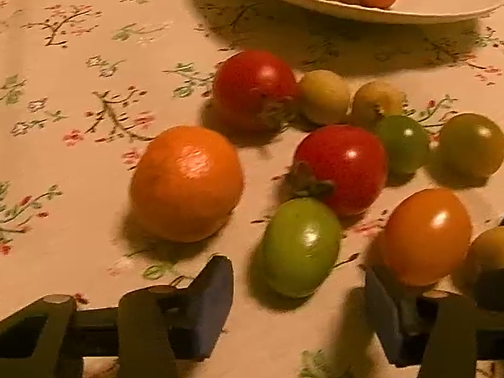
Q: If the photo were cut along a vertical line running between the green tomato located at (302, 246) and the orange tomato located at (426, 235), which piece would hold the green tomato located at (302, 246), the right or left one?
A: left
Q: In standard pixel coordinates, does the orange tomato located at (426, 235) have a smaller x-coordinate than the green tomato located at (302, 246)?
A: no
